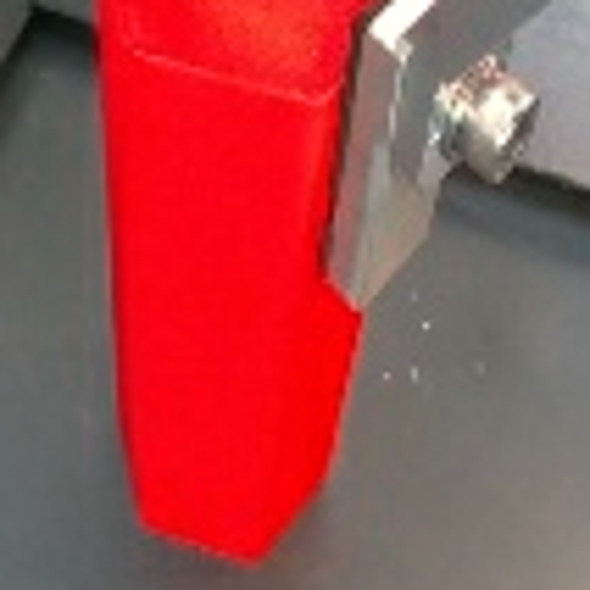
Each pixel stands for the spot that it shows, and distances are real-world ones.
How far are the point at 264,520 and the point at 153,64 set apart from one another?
0.290ft

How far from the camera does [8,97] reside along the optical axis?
25.2 cm

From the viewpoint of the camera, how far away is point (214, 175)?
128 millimetres

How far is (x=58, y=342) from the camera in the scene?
0.21m

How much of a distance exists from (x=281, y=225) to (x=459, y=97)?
0.098 feet

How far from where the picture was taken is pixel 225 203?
0.428ft

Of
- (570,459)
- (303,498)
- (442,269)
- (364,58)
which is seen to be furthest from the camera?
(442,269)

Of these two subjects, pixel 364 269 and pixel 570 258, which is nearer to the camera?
pixel 364 269

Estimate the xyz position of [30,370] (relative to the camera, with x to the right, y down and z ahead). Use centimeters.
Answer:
(-6.4, 1.4, 20.6)

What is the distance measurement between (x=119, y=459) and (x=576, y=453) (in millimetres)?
107

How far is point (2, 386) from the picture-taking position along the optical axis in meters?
0.20

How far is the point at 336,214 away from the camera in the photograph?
0.428 ft

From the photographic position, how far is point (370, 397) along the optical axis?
214 mm

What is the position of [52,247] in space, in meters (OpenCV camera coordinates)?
(-0.064, -0.009, 0.226)

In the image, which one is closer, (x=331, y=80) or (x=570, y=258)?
(x=331, y=80)

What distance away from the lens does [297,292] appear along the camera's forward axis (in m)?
0.14

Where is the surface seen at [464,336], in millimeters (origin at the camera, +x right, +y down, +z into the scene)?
(42, 8, 227)

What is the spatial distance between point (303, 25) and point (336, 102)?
1.1 cm

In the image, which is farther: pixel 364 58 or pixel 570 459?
pixel 570 459

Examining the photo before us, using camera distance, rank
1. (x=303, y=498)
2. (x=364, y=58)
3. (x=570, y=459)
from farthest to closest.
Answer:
(x=570, y=459), (x=303, y=498), (x=364, y=58)

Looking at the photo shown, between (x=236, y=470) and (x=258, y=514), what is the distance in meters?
0.01

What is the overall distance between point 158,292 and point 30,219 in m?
0.10

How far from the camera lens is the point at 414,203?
0.422 ft
